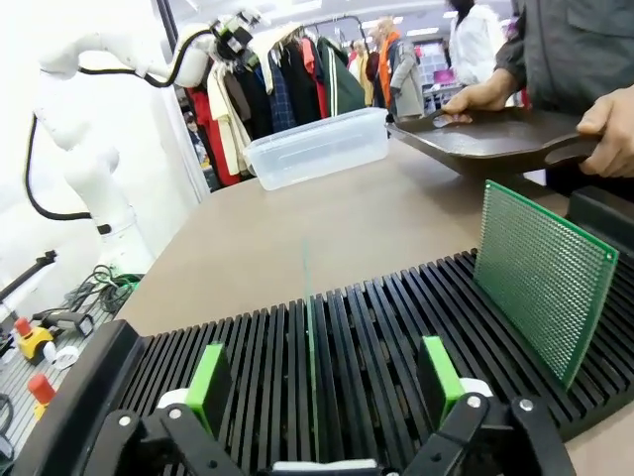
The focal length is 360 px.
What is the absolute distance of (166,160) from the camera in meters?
1.797

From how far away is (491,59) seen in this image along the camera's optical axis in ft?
6.062

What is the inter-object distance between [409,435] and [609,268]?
119 mm

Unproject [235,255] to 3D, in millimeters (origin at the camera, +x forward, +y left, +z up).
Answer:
(482, 113, -10)

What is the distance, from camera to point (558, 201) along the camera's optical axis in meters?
0.356

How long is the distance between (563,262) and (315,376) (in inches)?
5.98

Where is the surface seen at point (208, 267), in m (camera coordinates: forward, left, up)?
(0.465, 0.147, -0.026)

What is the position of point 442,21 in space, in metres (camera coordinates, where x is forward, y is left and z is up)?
(6.680, -2.844, 5.174)

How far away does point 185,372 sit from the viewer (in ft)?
0.775

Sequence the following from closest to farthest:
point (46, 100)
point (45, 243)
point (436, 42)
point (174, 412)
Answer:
point (174, 412) → point (46, 100) → point (45, 243) → point (436, 42)

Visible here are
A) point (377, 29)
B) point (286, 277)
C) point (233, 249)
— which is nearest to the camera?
point (286, 277)

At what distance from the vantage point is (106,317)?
72.1 centimetres

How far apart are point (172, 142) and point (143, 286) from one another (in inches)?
65.77

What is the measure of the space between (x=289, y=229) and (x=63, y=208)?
1.330 meters

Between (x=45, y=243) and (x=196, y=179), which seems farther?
(x=196, y=179)

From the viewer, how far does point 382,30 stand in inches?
112.53

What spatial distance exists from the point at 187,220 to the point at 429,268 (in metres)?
0.611

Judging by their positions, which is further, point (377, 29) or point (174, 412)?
point (377, 29)

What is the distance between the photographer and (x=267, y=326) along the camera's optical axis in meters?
0.274

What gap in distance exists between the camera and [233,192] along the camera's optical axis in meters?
0.896

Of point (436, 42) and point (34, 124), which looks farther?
point (436, 42)

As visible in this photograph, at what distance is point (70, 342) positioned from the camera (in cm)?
66.7

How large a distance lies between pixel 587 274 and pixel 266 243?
405mm
